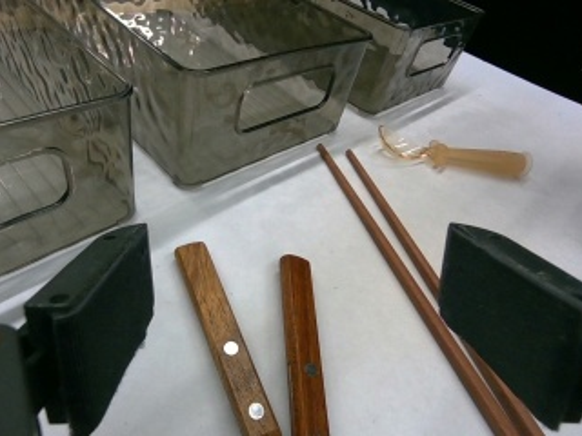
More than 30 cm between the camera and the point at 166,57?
Nope
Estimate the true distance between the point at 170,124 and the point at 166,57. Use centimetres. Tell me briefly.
That's roughly 3.6 cm.
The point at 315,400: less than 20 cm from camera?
Yep
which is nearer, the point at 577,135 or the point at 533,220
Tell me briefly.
The point at 533,220, it seems.
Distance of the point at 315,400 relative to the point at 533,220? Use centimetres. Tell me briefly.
Around 22.7 cm.
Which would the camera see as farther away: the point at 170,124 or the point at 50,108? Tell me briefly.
The point at 50,108 is more distant.
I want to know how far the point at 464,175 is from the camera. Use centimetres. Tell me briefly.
I'd say 31.8 cm.
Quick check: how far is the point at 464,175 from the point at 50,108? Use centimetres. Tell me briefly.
About 30.4 cm apart.
